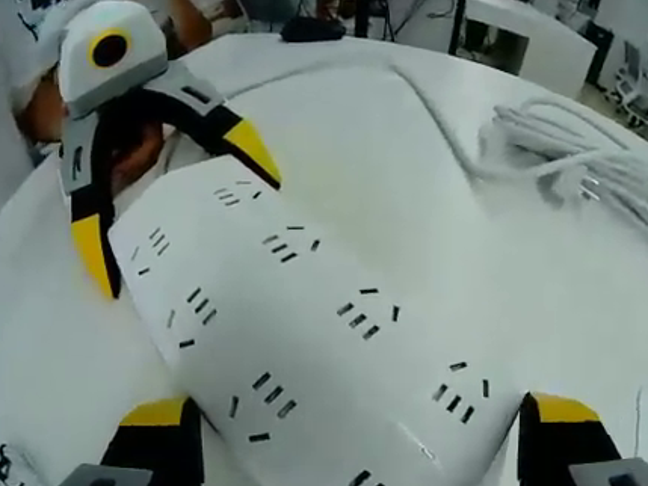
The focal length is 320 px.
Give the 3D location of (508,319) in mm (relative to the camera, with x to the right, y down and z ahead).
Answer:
(94, 38, 140)

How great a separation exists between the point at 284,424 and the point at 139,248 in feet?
0.357

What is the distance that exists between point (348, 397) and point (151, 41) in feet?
0.718

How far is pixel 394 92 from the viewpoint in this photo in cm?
29.4

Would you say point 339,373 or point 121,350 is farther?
point 121,350

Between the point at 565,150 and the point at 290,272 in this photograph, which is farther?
the point at 565,150

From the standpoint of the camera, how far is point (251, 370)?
0.103 m

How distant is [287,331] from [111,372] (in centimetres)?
10.7

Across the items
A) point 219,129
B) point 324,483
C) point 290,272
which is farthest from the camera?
point 219,129

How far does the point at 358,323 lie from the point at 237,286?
0.049 meters

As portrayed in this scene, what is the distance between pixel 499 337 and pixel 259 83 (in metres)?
0.328

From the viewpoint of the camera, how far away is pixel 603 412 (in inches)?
3.91

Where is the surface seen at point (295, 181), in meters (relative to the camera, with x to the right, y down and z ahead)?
(-0.019, -0.040, 0.207)

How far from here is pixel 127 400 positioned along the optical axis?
12.0 centimetres

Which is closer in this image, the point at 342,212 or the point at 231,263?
the point at 231,263

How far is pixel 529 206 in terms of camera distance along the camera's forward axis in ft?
0.630

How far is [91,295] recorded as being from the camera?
15.8 centimetres

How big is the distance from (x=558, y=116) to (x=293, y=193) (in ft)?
1.101

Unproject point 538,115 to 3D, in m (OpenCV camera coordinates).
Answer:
(0.182, -0.116, 0.216)

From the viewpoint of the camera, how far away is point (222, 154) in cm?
19.3

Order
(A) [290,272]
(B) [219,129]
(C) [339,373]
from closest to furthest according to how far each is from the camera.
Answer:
(C) [339,373] → (A) [290,272] → (B) [219,129]

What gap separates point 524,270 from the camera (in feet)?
0.519

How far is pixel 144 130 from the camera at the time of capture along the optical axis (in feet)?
0.653
